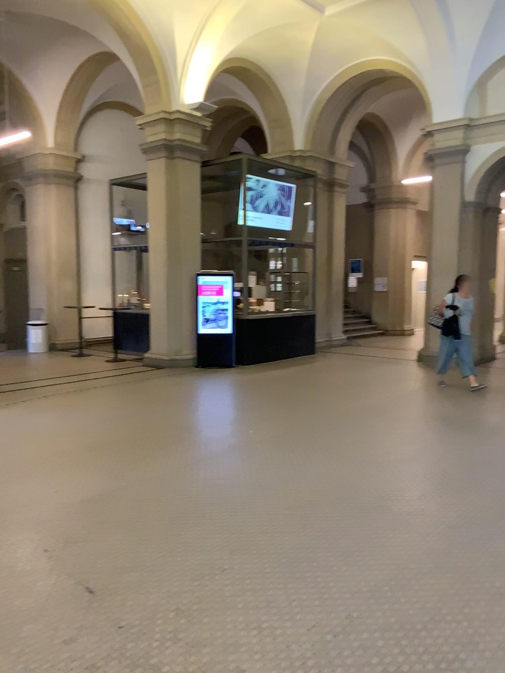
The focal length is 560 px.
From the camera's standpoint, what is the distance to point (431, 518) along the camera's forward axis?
3.80 m

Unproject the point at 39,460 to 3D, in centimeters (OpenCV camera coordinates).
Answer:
(-185, 115, 489)

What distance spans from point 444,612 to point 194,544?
1467mm

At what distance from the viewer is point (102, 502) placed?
4.03 meters

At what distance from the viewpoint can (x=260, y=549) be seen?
3.36 meters

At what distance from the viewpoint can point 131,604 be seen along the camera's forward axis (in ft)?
9.14

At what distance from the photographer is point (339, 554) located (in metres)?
3.30

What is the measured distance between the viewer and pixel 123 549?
335cm

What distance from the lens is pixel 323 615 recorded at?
2.71 meters

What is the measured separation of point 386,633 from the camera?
257 cm

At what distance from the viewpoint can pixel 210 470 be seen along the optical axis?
4.69 metres

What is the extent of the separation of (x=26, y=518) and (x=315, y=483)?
2.13m

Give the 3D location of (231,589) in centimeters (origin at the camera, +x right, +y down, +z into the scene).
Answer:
(-10, 136, 294)

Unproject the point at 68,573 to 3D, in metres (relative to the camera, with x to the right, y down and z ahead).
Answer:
(-1.01, 1.34, 3.07)
